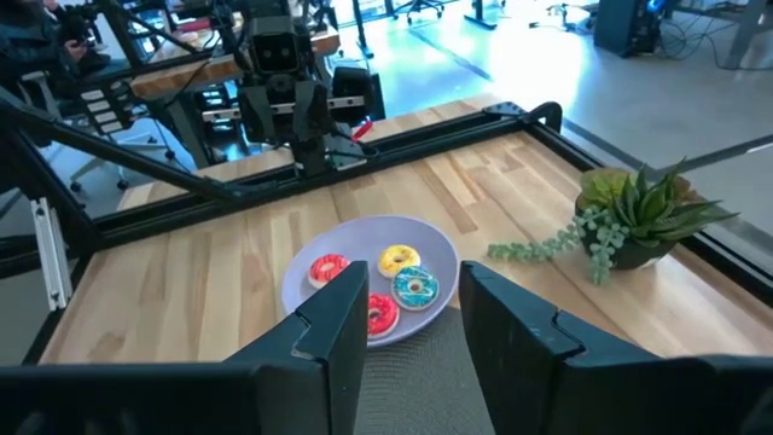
[request] Operator question: how far should I jog the arm left/right and up/down to center on the red donut @ [382, 306]?
[reply] 1.4 cm left, 16.7 cm down
[request] distance from fingertips to the round lavender plate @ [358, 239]?
[reply] 39.5 cm
[request] Still short of the red donut @ [382, 306] after the jaws advance 50 cm straight ahead? Yes or no?
[reply] No
